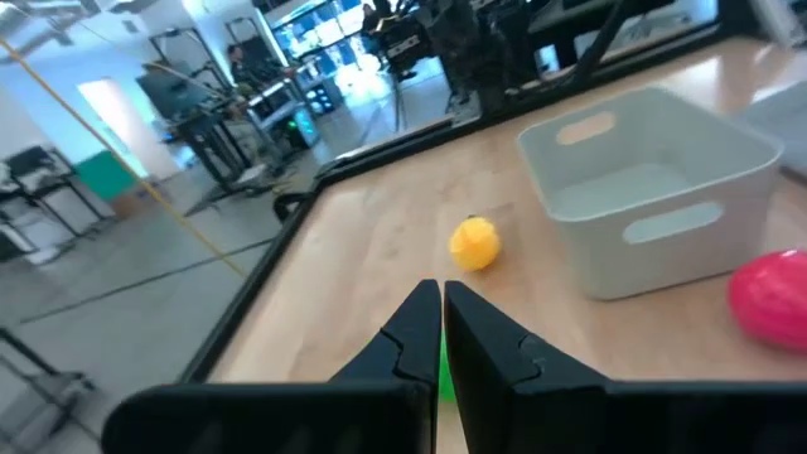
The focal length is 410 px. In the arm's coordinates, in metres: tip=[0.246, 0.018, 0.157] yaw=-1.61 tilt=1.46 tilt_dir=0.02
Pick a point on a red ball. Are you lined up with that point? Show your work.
Red ball: pixel (772, 296)
Going straight down, the gripper lands: below the image
Gap right in the image ≈ 0.143 m
Gap up in the image ≈ 0.087 m
Image right, in the arm's axes = (cos(yaw), sin(yaw)) = (cos(-1.61), sin(-1.61)) = (-0.039, -0.999)
Image up, in the arm's axes = (-sin(yaw), cos(yaw)) = (0.999, -0.039)
Move = gap right × image right + gap up × image up = 0.143 × (-0.039, -0.999) + 0.087 × (0.999, -0.039) = (0.081, -0.146) m
Target = tip + move = (0.246, 0.018) + (0.081, -0.146) = (0.327, -0.128) m
Length of the move = √(0.081² + (-0.146)²) = 0.167 m
Lined up (within 0.02 m)? 0.167 ≥ 0.02, so no
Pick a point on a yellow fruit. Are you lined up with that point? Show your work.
Yellow fruit: pixel (476, 244)
Going straight down, the gripper lands: below the image
Gap right in the image ≈ 0.002 m
Gap up in the image ≈ 0.238 m
Image right, in the arm's axes = (cos(yaw), sin(yaw)) = (cos(-1.61), sin(-1.61)) = (-0.039, -0.999)
Image up, in the arm's axes = (-sin(yaw), cos(yaw)) = (0.999, -0.039)
Move = gap right × image right + gap up × image up = 0.002 × (-0.039, -0.999) + 0.238 × (0.999, -0.039) = (0.238, -0.011) m
Target = tip + move = (0.246, 0.018) + (0.238, -0.011) = (0.484, 0.007) m
Length of the move = √(0.238² + (-0.011)²) = 0.238 m
Lined up (within 0.02 m)? 0.238 ≥ 0.02, so no
